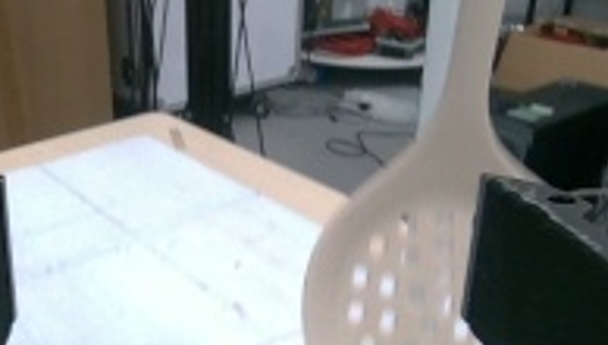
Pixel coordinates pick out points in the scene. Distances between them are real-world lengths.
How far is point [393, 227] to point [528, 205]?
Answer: 14.9 centimeters
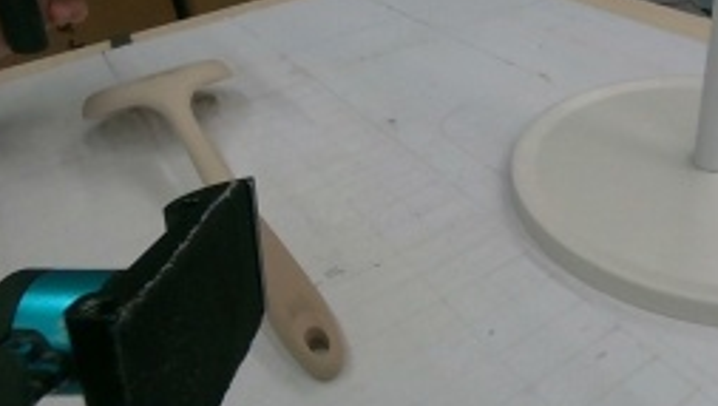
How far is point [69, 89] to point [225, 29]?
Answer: 14.8 centimeters
